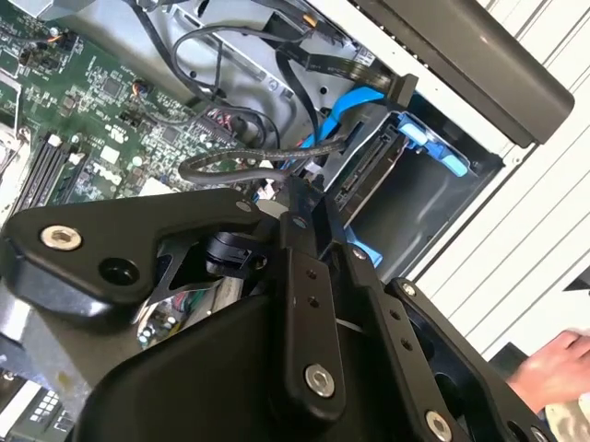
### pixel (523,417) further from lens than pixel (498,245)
nope

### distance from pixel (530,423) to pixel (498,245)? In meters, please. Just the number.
0.360

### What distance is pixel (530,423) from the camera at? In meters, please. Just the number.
0.085

